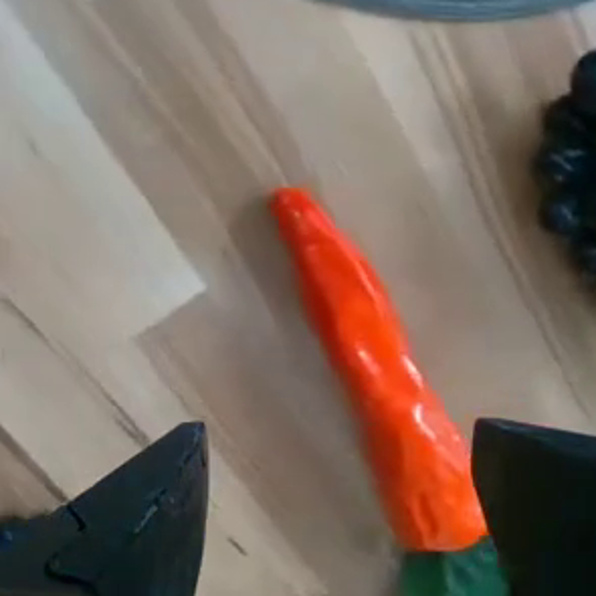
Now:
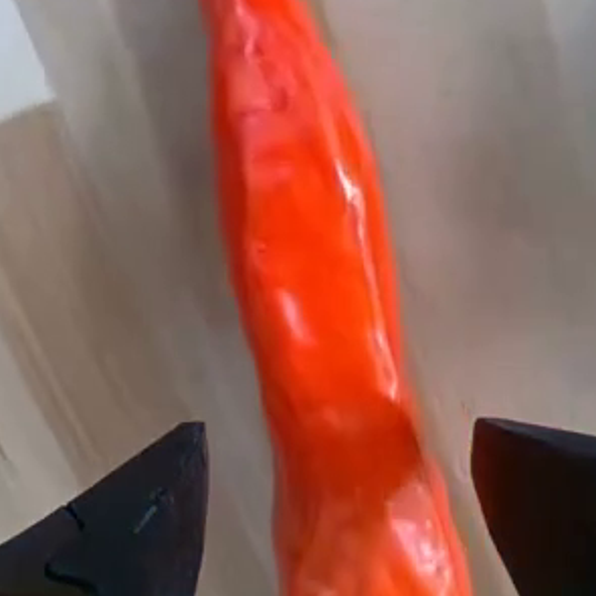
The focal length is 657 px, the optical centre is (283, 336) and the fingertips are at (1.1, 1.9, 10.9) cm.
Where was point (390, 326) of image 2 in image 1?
[409, 352]
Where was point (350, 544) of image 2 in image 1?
[423, 460]
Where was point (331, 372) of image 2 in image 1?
[390, 381]
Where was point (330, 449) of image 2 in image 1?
[402, 417]
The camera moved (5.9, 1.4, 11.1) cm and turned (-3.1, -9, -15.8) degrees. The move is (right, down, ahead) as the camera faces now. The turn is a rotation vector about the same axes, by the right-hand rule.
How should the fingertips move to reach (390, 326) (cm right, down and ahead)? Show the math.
Same point in image 1: (409, 352)
Lens distortion: small
With the camera's turn undone = (409, 352) rotated by (3.1, 9, 15.8) degrees = (514, 366)
Parallax in x = 514 - 390 = 124 px
Pixels from centre = 514 - 283 = 231 px
Depth = (focal length * move right - pixels from centre * move ahead) / parallax = (657 * 5.9 - 231 * 11.1) / 124 = (3876.3 - 2564.1) / 124 = 1312.2 / 124 = 10.6 cm
Right of the camera = (x - centre x) * depth / focal length = (390 - 283) * 10.6 / 657 = 1.7 cm
Down from the camera = (y - centre y) * depth / focal length = (326 - 336) * 10.6 / 657 = -0.2 cm
Offset = (right, down, depth) - fingertips = (1.7, -0.2, 10.6) - (1.1, 1.9, 10.9) = (0.6, -2.1, -0.3) cm
Between the fingers? no
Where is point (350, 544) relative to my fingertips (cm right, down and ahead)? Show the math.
Same point in image 1: (423, 460)
Lens distortion: small
With the camera's turn undone = (423, 460) rotated by (3.1, 9, 15.8) degrees = (496, 477)
Parallax in x = 496 - 350 = 146 px
Pixels from centre = 496 - 283 = 213 px
Depth = (focal length * move right - pixels from centre * move ahead) / parallax = (657 * 5.9 - 213 * 11.1) / 146 = (3876.3 - 2364.3) / 146 = 1512 / 146 = 10.4 cm
Right of the camera = (x - centre x) * depth / focal length = (350 - 283) * 10.4 / 657 = 1.1 cm
Down from the camera = (y - centre y) * depth / focal length = (544 - 336) * 10.4 / 657 = 3.3 cm
Offset = (right, down, depth) - fingertips = (1.1, 3.3, 10.4) - (1.1, 1.9, 10.9) = (0.0, 1.4, -0.5) cm
Between the fingers? maybe
